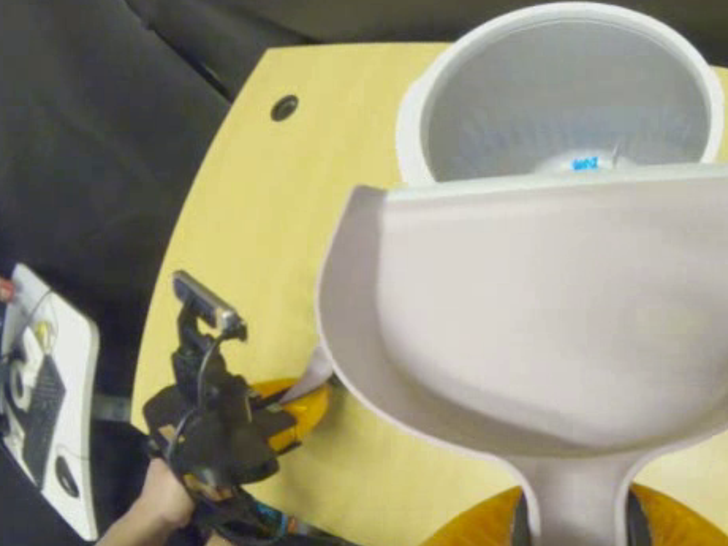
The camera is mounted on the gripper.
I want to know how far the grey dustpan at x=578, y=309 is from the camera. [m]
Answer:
Relative to the camera, the grey dustpan at x=578, y=309 sits at a depth of 0.167 m.
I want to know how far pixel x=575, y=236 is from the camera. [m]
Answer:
Relative to the camera, pixel x=575, y=236 sits at a depth of 0.177 m.
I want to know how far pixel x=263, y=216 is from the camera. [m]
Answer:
Relative to the camera, pixel x=263, y=216 sits at a depth of 0.662 m.
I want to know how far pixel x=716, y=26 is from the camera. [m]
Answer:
Relative to the camera, pixel x=716, y=26 sits at a depth of 0.407 m.
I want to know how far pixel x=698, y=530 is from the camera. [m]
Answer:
Relative to the camera, pixel x=698, y=530 sits at a depth of 0.088 m.
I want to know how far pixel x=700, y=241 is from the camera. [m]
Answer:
Relative to the camera, pixel x=700, y=241 sits at a depth of 0.156 m.
